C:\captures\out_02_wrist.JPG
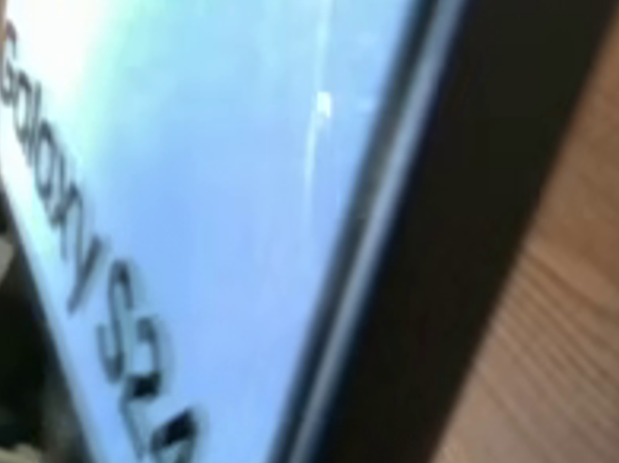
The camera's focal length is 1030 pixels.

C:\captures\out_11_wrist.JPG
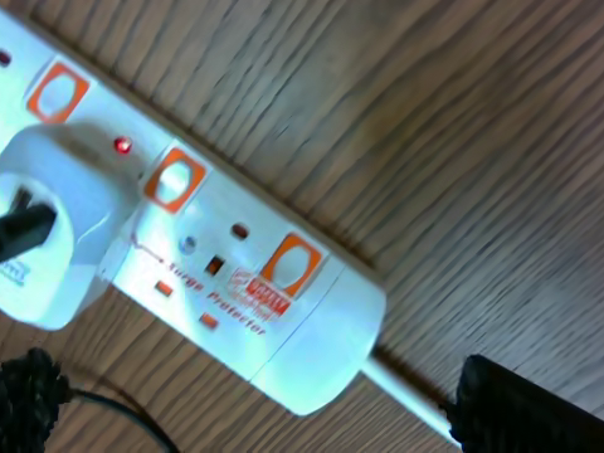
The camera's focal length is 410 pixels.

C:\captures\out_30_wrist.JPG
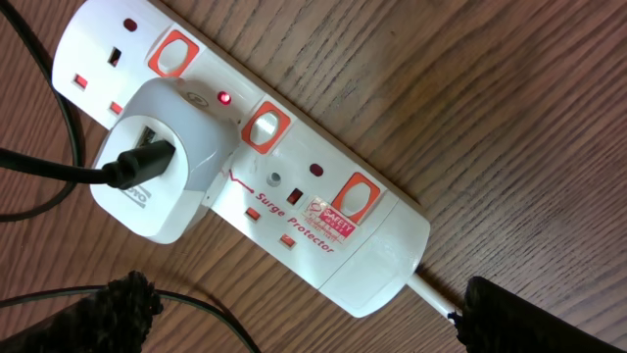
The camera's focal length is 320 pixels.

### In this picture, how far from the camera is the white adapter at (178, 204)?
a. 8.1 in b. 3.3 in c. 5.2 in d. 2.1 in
c. 5.2 in

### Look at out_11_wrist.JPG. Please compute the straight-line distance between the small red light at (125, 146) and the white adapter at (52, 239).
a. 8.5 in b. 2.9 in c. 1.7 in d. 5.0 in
c. 1.7 in

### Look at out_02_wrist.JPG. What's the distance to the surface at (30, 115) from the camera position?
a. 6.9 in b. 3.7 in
b. 3.7 in

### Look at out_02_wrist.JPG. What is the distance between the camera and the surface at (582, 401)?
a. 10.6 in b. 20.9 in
b. 20.9 in

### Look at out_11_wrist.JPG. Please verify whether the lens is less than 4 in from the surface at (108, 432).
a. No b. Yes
a. No

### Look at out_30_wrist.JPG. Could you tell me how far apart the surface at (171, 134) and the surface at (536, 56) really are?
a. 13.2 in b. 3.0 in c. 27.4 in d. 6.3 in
d. 6.3 in

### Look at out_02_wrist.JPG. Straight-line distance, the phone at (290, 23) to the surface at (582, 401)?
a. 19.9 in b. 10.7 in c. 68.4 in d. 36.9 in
a. 19.9 in

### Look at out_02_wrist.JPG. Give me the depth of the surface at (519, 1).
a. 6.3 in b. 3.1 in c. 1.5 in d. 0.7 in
c. 1.5 in

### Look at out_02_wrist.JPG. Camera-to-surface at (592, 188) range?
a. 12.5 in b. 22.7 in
b. 22.7 in

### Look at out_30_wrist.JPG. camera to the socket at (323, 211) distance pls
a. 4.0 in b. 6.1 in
b. 6.1 in

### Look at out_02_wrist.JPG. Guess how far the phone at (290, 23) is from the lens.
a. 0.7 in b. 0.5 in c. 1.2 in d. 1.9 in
d. 1.9 in

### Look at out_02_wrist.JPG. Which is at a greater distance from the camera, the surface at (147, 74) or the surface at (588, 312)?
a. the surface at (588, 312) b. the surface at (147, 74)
a. the surface at (588, 312)

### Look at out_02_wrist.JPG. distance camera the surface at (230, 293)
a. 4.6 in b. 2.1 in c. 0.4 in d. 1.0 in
b. 2.1 in

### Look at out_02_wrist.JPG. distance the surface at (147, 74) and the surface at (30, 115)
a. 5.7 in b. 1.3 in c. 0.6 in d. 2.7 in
b. 1.3 in

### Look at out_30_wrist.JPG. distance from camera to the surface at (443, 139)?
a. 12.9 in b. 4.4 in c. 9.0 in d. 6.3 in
d. 6.3 in

